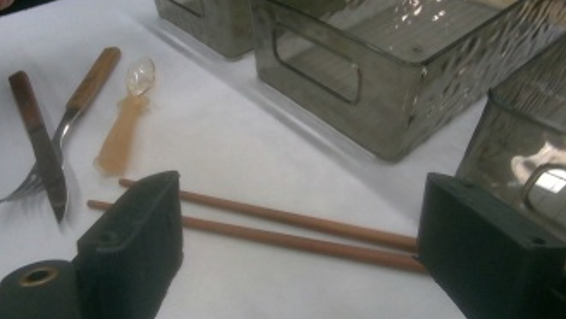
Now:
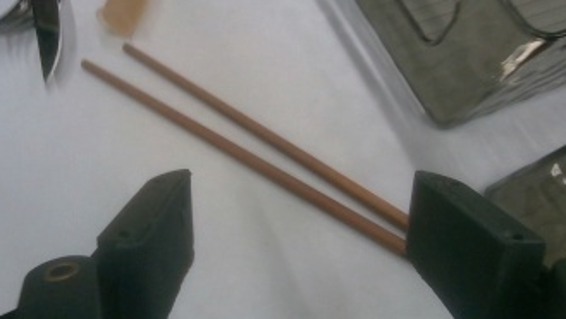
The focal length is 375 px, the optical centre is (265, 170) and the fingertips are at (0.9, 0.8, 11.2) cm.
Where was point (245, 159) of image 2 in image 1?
[240, 234]
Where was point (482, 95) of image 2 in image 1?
[407, 123]
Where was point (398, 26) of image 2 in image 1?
[330, 104]
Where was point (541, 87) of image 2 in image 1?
[452, 108]
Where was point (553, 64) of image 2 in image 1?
[446, 86]
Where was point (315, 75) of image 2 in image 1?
[278, 156]
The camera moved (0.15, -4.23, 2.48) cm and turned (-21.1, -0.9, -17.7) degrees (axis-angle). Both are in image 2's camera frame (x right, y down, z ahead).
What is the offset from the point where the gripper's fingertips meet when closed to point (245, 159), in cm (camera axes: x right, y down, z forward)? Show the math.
In image 1: (240, 234)
Lens distortion: small
Without the rotation = (240, 234) rotated by (21.1, 0.9, 17.7) degrees = (249, 87)
Shift in y = 87 − 159 = -72 px
Pixels from centre = 87 − 170 = -83 px
Depth = (focal length × move down − pixels from centre × move ahead) ÷ shift = (375 × (-4.23) − (-83) × 2.48) ÷ (-72) = (-1586.25 − (-205.84)) ÷ (-72) = -1380.41 ÷ (-72) = 19.2 cm
Right of the camera = (x − centre x) × depth ÷ focal length = (245 − 265) × 19.2 ÷ 375 = -1.0 cm
Down from the camera = (y − centre y) × depth ÷ focal length = (159 − 170) × 19.2 ÷ 375 = -0.6 cm
From the fingertips = (right, down, depth) − fingertips = (-1.0, -0.6, 19.2) − (0.9, 0.8, 11.2) = (-1.9, -1.4, 8.0) cm
Between the fingers? no
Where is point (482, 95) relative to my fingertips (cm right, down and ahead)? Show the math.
In image 1: (407, 123)
Lens distortion: small
Without the rotation = (407, 123) rotated by (21.1, 0.9, 17.7) degrees = (459, 25)
Shift in y = 25 − 95 = -70 px
Pixels from centre = 25 − 170 = -145 px
Depth = (focal length × move down − pixels from centre × move ahead) ÷ shift = (375 × (-4.23) − (-145) × 2.48) ÷ (-70) = (-1586.25 − (-359.6)) ÷ (-70) = -1226.65 ÷ (-70) = 17.5 cm
Right of the camera = (x − centre x) × depth ÷ focal length = (482 − 265) × 17.5 ÷ 375 = 10.1 cm
Down from the camera = (y − centre y) × depth ÷ focal length = (95 − 170) × 17.5 ÷ 375 = -3.5 cm
From the fingertips = (right, down, depth) − fingertips = (10.1, -3.5, 17.5) − (0.9, 0.8, 11.2) = (9.2, -4.3, 6.3) cm
Between the fingers? no
